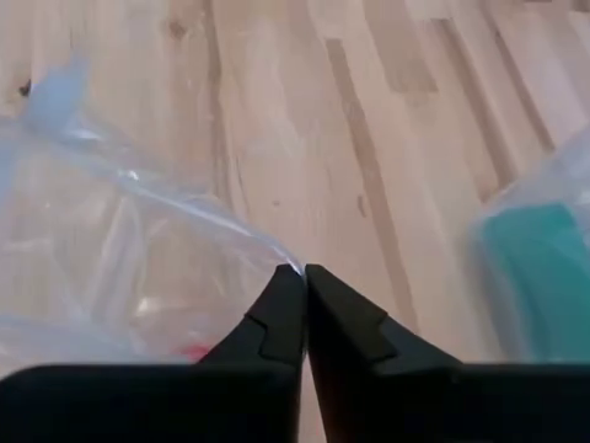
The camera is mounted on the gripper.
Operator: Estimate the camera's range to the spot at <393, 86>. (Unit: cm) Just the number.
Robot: 31.9
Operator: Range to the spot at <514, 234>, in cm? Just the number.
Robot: 25.1
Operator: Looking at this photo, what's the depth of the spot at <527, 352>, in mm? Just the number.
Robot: 247
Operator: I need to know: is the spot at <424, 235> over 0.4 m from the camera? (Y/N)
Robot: N
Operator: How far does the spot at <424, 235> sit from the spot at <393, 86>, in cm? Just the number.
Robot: 12.4
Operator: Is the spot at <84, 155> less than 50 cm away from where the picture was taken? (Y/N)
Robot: Y
